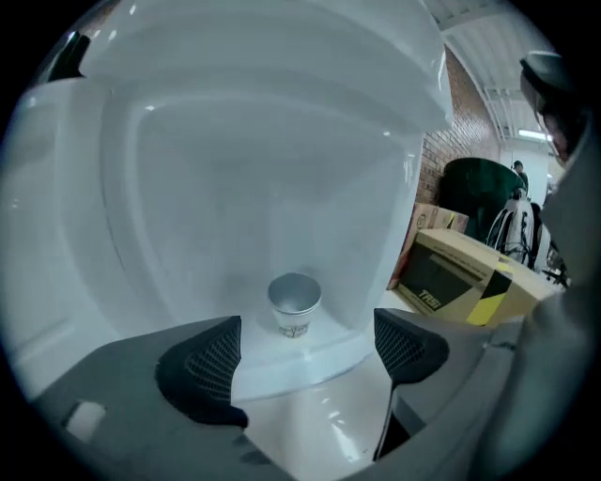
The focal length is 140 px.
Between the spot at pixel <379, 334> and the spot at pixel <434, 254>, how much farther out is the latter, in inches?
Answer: 9.3 inches
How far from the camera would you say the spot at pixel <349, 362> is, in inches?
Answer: 8.6 inches
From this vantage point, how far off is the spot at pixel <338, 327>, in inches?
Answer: 11.5 inches
